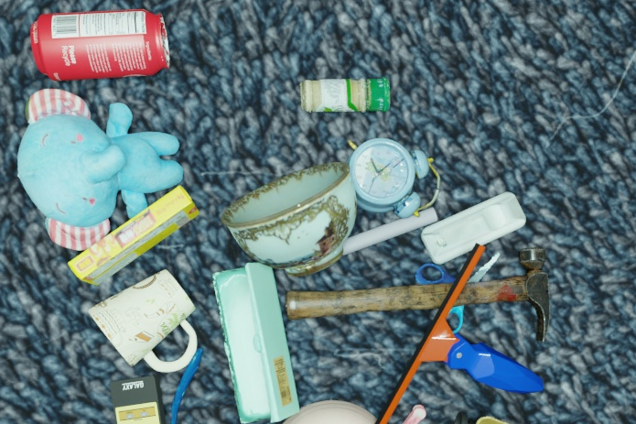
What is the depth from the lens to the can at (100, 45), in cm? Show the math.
Edges: (31, 49), (168, 41)
True span parallel to the image plane ≈ 16.0 cm
Apparent span = √((168 − 31)² + (49 − 41)²) = 137 px
Focal length ≈ 840 px
Distance = focal length × true span ÷ apparent span = 840 × 16.0 ÷ 137 = 98.1 cm
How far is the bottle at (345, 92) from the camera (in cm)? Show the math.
Edges: (300, 95), (390, 93)
True span parallel to the image plane ≈ 11.1 cm
Apparent span = √((390 − 300)² + (95 − 93)²) = 90 px
Distance = focal length × true span ÷ apparent span = 840 × 11.1 ÷ 90 = 103.6 cm
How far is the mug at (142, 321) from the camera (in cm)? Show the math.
Edges: (128, 287), (178, 370)
True span parallel to the image plane ≈ 11.3 cm
Apparent span = √((178 − 128)² + (370 − 287)²) = 97 px
Distance = focal length × true span ÷ apparent span = 840 × 11.3 ÷ 97 = 97.9 cm
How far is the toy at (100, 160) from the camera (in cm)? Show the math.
Edges: (17, 169), (182, 169)
True span parallel to the image plane ≈ 19.0 cm
Apparent span = 182 − 17 = 165 px
Distance = focal length × true span ÷ apparent span = 840 × 19.0 ÷ 165 = 96.7 cm
